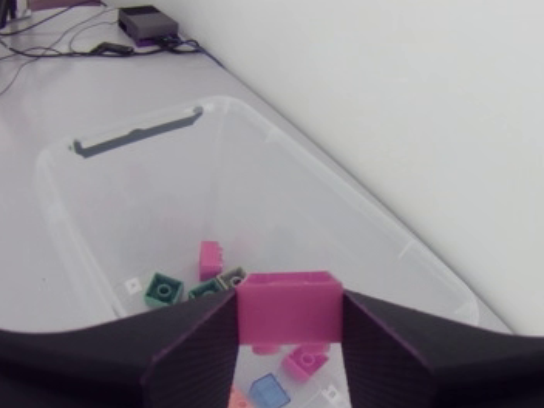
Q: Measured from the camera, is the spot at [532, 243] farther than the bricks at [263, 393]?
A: yes
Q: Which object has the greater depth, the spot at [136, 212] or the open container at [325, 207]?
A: the spot at [136, 212]
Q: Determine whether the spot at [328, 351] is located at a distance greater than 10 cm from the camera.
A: yes
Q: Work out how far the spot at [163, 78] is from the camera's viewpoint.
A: 0.700 m
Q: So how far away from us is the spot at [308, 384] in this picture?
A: 0.308 m
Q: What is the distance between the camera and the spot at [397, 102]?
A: 0.460 m
